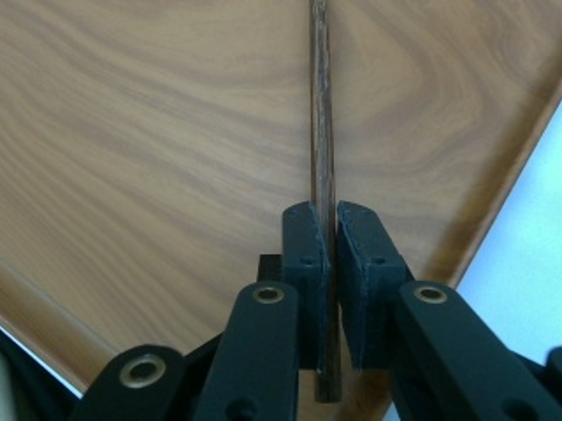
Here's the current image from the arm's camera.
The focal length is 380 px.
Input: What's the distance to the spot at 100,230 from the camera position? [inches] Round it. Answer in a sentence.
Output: From where the picture was taken, the spot at 100,230 is about 5in away.
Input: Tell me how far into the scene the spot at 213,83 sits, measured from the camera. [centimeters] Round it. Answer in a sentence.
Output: Measured from the camera, the spot at 213,83 is 14cm away.
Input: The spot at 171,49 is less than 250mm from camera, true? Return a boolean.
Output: True
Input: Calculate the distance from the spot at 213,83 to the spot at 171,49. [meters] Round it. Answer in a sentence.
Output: The vector from the spot at 213,83 to the spot at 171,49 has a length of 0.02m.
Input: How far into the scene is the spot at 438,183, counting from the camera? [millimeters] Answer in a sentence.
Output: In this image, the depth of the spot at 438,183 is roughly 125mm.
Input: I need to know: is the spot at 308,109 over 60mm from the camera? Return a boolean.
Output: True
